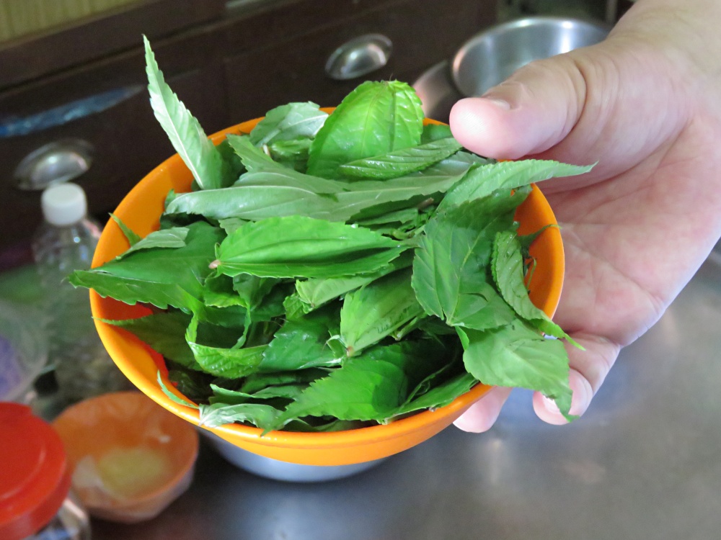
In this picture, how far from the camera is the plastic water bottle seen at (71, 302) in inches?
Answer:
29.6
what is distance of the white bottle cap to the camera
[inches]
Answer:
26.7
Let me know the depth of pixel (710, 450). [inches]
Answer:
25.2
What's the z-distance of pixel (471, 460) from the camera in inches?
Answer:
25.0
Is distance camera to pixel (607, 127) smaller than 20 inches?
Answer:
no
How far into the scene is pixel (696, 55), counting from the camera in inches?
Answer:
28.9
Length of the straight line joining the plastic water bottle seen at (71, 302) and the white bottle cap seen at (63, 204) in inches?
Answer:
3.9
